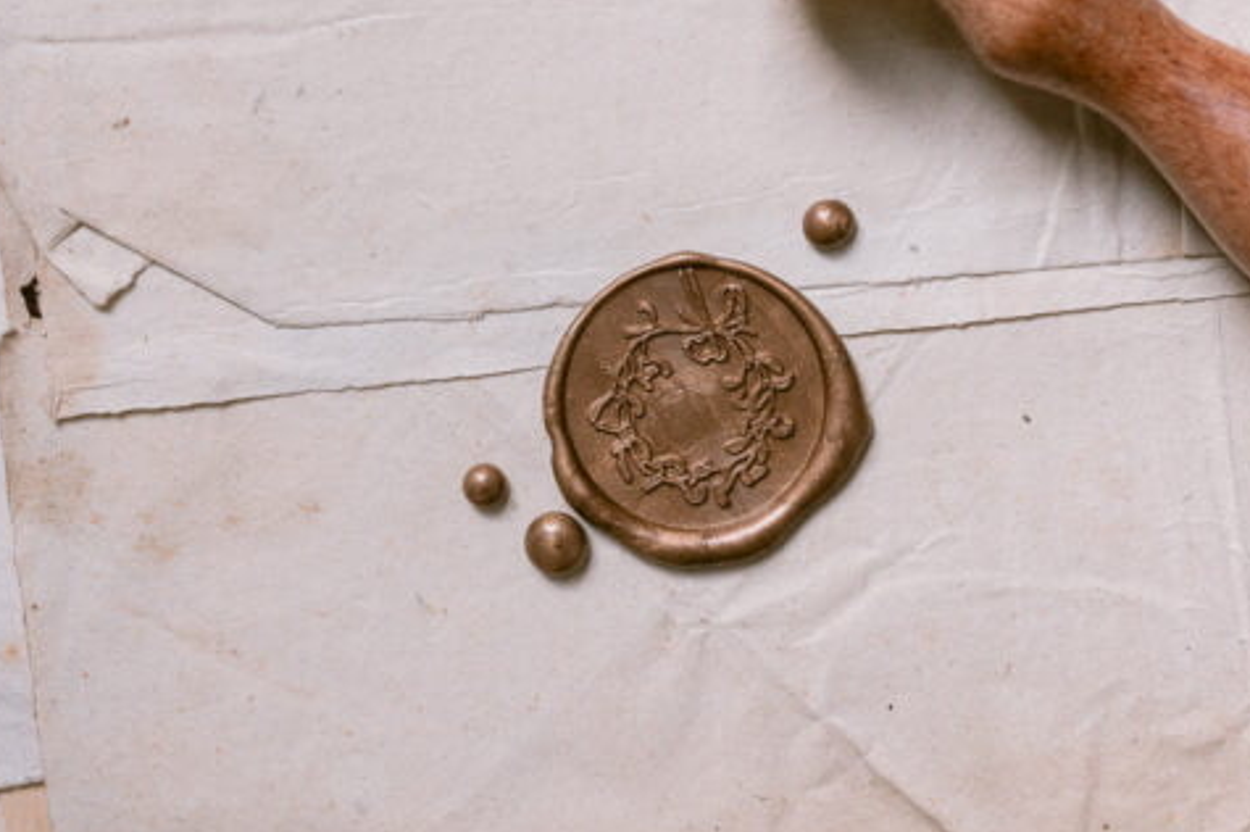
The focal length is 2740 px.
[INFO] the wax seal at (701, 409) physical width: 1 inch
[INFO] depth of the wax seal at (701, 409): 10 inches
